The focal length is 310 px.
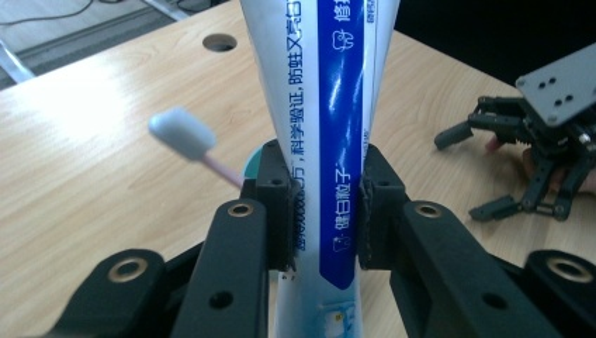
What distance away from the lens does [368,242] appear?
0.084 meters

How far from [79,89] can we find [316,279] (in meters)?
0.390

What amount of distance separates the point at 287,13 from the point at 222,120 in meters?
0.287

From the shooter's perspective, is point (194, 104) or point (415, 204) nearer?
point (415, 204)

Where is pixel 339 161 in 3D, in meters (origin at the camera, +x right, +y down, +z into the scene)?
(0.012, -0.002, 0.086)

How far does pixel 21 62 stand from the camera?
118.7cm

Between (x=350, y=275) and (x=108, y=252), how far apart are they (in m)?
0.232

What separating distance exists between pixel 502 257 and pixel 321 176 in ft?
0.946

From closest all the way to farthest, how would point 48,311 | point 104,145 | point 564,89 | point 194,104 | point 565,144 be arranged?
point 48,311, point 564,89, point 565,144, point 104,145, point 194,104

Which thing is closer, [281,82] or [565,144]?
[281,82]

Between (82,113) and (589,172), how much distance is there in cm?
49.6

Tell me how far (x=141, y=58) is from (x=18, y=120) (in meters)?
0.152

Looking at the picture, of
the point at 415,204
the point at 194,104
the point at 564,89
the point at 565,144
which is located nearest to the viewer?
the point at 415,204

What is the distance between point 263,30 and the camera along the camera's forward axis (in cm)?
7.9

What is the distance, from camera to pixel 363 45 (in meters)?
0.079

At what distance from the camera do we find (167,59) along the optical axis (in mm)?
404

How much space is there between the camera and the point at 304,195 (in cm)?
8.7

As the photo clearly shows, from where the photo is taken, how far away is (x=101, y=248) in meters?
0.248

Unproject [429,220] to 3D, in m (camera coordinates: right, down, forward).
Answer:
(0.032, 0.012, 0.073)

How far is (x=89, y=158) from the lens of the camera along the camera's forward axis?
0.979 ft

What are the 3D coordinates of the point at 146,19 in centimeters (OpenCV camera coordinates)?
(-73.2, -73.1, 147.8)

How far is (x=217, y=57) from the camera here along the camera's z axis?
16.52 inches
